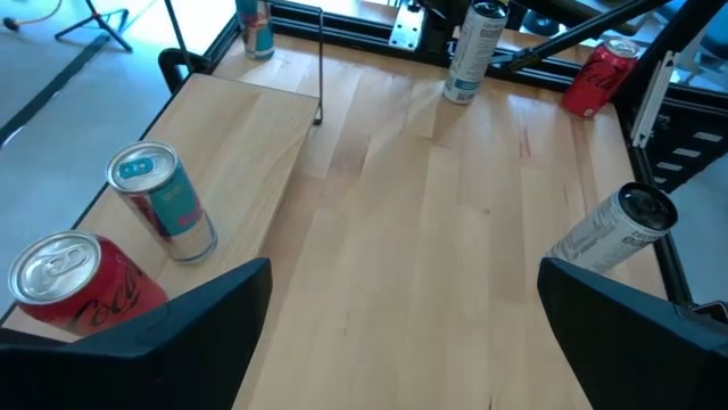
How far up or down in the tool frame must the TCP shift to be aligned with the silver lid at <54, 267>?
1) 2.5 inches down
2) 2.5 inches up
1
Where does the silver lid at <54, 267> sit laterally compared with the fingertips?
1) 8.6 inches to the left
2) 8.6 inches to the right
1
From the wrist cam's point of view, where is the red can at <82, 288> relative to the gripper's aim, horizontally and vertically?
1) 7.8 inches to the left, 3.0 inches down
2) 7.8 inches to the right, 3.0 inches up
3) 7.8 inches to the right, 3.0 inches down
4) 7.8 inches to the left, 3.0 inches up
1
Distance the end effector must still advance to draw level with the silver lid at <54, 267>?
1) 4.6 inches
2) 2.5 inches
1
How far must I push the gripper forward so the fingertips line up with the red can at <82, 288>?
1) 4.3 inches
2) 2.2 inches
1
